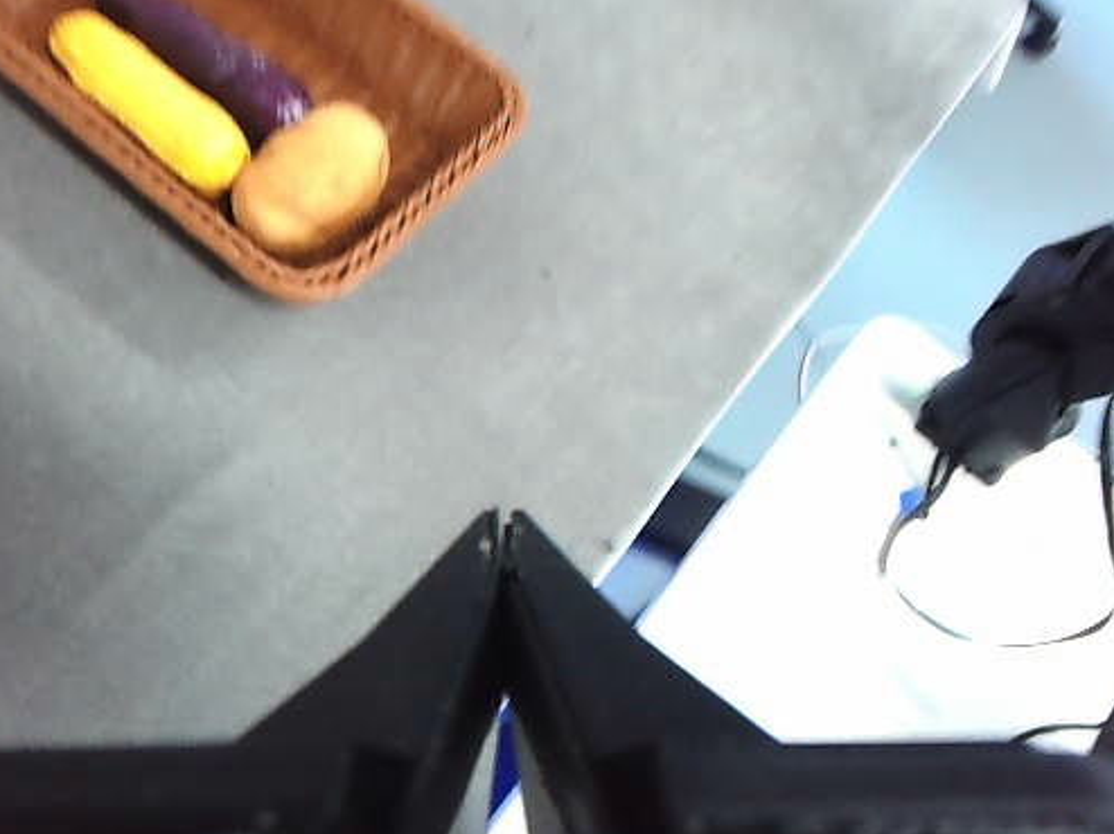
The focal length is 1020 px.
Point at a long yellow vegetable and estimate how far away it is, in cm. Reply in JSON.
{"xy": [149, 102], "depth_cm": 52.9}
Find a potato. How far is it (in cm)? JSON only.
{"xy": [310, 176], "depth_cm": 51.8}
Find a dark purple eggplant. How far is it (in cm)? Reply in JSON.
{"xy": [204, 50], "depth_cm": 55.5}
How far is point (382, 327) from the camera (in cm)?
56.2
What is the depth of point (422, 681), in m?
0.087
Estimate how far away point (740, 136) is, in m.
0.690
